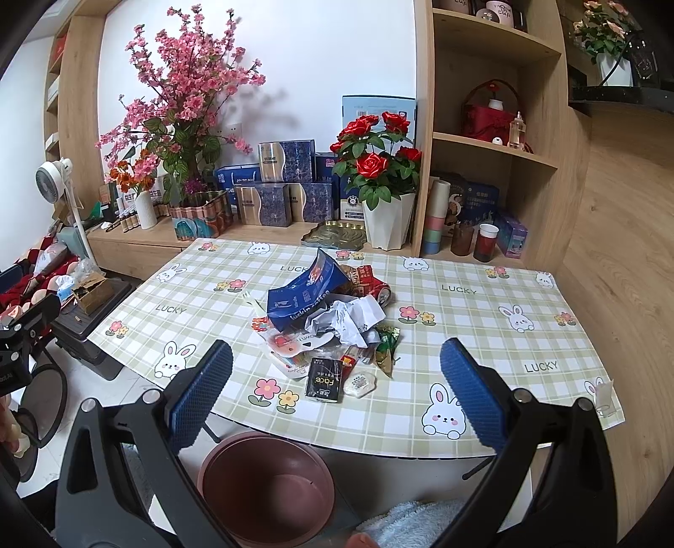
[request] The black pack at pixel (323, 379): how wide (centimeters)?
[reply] 5.3 centimeters
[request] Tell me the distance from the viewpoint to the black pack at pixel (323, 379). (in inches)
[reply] 14.2 inches
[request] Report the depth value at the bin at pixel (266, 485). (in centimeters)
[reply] 48.6 centimeters
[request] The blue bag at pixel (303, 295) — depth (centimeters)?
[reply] 45.4 centimeters
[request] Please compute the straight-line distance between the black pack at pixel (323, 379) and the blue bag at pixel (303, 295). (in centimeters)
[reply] 15.4 centimeters
